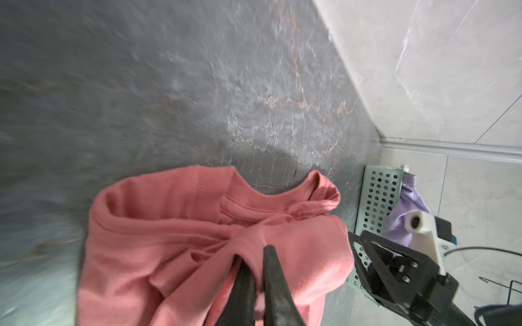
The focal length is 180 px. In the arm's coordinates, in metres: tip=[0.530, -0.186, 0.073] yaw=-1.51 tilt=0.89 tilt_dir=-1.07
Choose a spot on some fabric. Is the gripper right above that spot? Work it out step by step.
Fabric: pixel (173, 223)
Where the gripper would land: (216, 234)
Error right in the image ≈ -0.024 m
Error up in the image ≈ 0.014 m
Image right, in the arm's axes = (cos(yaw), sin(yaw)) = (cos(-1.51), sin(-1.51)) = (0.061, -0.998)
Image up, in the arm's axes = (-sin(yaw), cos(yaw)) = (0.998, 0.061)
Move = error right × image right + error up × image up = -0.024 × (0.061, -0.998) + 0.014 × (0.998, 0.061) = (0.013, 0.025) m
Target = tip + move = (0.530, -0.186) + (0.013, 0.025) = (0.543, -0.161) m
Distance to move = √(0.013² + 0.025²) = 0.028 m
Lined up (within 0.02 m)? 0.028 ≥ 0.02, so no
